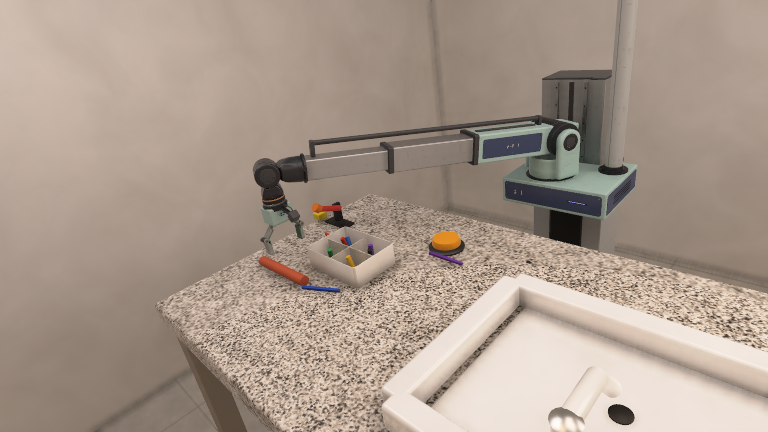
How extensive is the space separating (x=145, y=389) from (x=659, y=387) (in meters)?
2.181

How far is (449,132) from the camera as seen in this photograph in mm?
3275

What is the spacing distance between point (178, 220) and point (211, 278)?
823 millimetres

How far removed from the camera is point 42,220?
5.503 ft

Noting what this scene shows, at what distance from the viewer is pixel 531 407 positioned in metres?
0.776

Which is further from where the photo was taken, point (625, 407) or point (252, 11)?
point (252, 11)

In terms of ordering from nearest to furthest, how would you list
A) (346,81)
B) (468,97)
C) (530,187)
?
1. (530,187)
2. (346,81)
3. (468,97)

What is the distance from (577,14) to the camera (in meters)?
2.345

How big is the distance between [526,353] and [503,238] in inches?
19.40

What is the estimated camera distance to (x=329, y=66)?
2470mm

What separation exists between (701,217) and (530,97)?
115.2cm

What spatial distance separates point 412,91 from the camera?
299.9cm

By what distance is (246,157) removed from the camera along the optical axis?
2.225 metres

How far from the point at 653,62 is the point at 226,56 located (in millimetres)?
2107

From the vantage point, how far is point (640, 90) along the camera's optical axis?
2280mm

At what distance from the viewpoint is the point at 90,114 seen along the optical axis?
171.6cm

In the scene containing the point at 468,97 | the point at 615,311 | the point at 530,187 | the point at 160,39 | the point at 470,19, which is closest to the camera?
the point at 615,311

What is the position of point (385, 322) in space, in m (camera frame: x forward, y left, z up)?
(1.052, -0.004, -0.258)

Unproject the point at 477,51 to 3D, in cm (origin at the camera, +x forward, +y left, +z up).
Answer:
(284.6, -61.3, 107.8)

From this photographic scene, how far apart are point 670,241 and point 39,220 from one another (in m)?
3.071

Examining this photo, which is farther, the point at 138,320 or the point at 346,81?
the point at 346,81

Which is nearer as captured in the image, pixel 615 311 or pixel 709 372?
pixel 709 372

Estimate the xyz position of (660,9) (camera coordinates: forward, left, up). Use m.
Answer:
(2.085, -1.327, 0.991)
